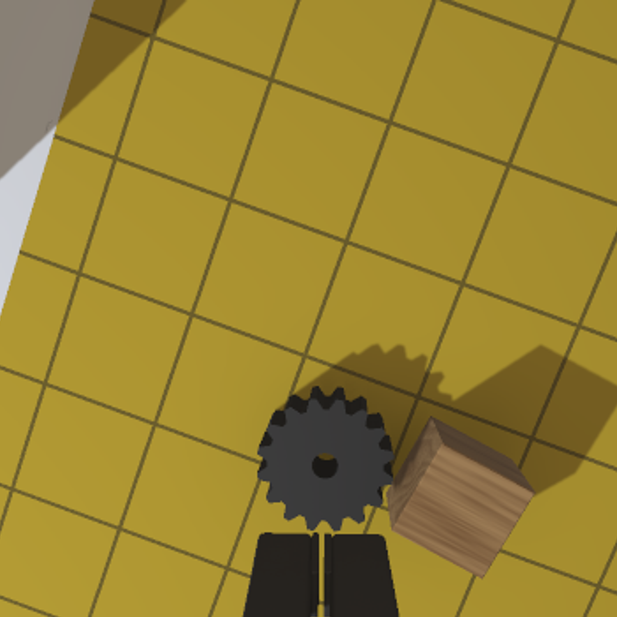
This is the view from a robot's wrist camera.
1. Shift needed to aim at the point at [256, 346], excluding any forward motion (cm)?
left 2.6, then up 2.4
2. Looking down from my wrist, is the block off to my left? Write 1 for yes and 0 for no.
0
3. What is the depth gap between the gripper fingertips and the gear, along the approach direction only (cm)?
9.6
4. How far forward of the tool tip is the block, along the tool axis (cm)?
7.9
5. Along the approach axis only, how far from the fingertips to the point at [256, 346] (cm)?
11.9
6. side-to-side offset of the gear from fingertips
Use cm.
right 0.1
